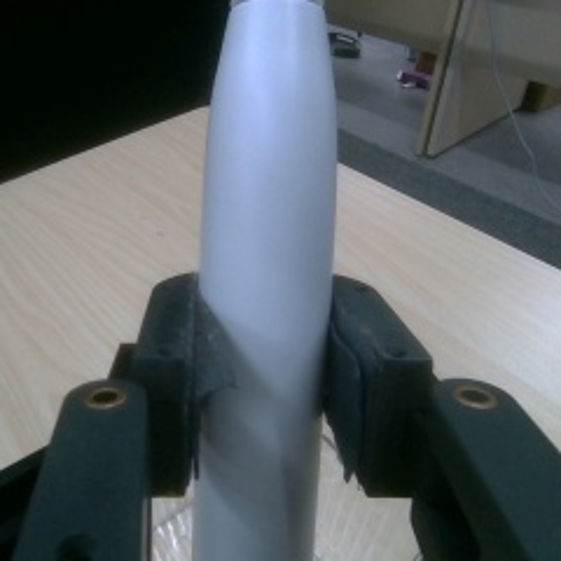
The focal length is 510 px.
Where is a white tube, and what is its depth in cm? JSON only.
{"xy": [269, 195], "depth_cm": 8.3}
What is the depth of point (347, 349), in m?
0.083
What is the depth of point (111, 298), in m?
0.394
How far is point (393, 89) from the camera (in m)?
1.988
